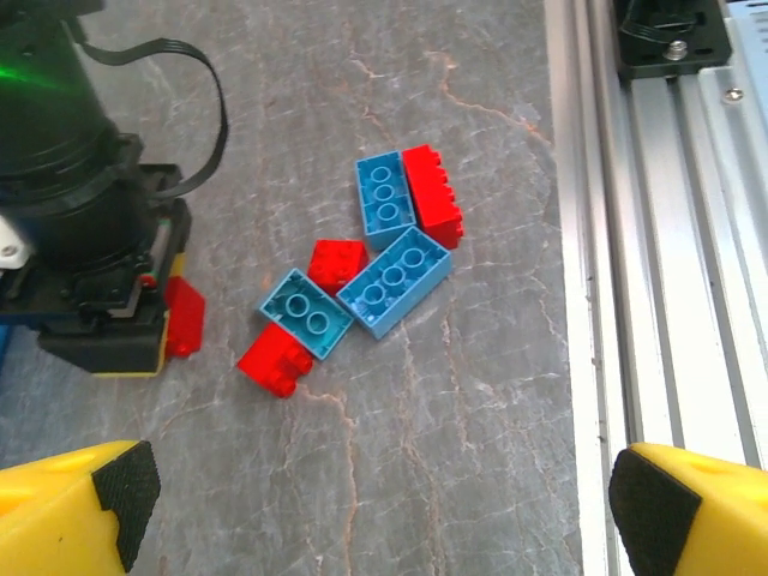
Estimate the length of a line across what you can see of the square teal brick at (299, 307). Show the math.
Real size ≈ 4.9 cm
Opposite edges: (276, 288), (340, 340)
Size in the image = √((340 − 276)² + (340 − 288)²) = 82 px
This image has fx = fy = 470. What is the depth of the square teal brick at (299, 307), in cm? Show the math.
Distance = focal length × real size / size in the image = 470 × 4.9 / 82 = 28.1 cm
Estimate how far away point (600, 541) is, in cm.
21.3
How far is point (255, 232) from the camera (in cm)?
34.4
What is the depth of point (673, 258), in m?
0.269
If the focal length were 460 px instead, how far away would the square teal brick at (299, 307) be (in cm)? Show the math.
Distance = focal length × real size / size in the image = 460 × 4.9 / 82 = 27.5 cm
